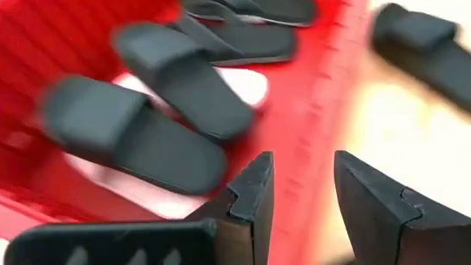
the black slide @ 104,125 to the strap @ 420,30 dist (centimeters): 44.2
